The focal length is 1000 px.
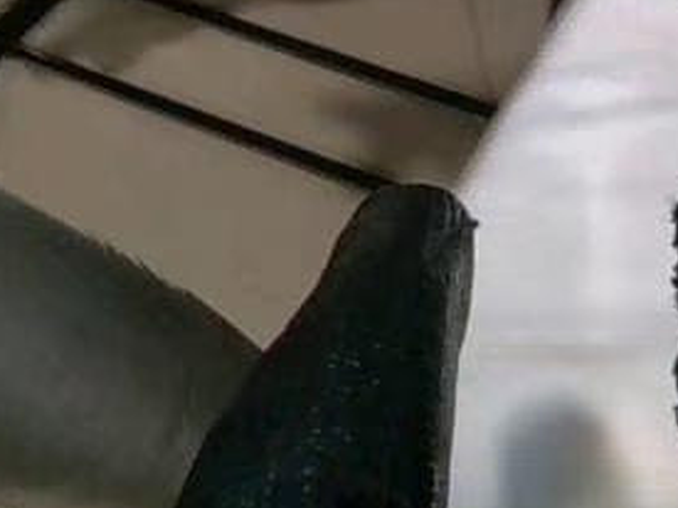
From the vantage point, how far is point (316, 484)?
0.064 meters

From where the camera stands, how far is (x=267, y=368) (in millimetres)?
75

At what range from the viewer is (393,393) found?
0.069m

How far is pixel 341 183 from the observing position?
1.077 meters

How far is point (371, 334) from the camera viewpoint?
0.073 m

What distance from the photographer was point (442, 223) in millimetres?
87

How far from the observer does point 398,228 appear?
0.085 m
